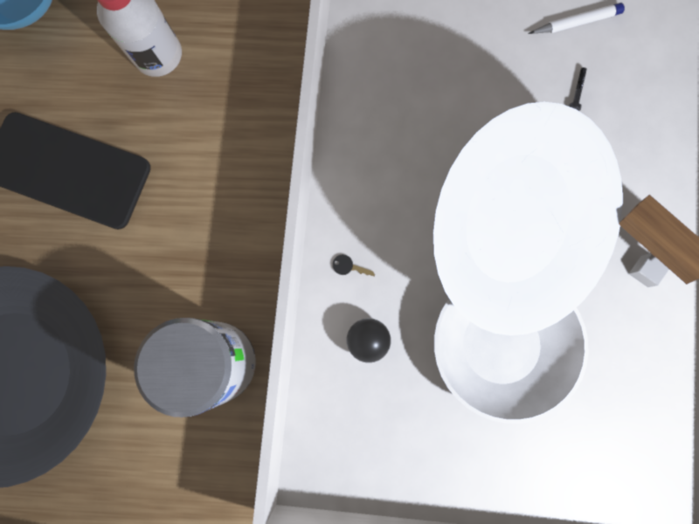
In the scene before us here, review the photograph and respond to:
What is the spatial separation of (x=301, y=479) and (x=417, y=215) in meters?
0.264

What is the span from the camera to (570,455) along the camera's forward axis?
1.738 feet

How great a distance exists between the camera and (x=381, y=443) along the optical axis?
0.535 metres

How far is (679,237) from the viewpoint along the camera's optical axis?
487 mm

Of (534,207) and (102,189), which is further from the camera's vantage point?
(102,189)

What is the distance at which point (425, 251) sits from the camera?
0.557m

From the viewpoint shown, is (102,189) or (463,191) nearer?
(463,191)

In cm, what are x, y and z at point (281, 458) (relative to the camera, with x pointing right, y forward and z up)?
(-6.1, 53.5, -17.8)

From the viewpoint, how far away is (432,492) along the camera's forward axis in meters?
0.528

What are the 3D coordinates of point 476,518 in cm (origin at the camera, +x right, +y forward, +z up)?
(11.3, 52.4, -22.7)

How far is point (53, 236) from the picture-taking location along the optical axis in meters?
0.570

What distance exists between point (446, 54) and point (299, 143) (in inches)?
7.59

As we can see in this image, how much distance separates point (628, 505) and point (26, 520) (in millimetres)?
539

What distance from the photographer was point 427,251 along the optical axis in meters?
0.557

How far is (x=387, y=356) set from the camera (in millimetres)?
545

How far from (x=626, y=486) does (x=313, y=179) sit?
39.8 cm
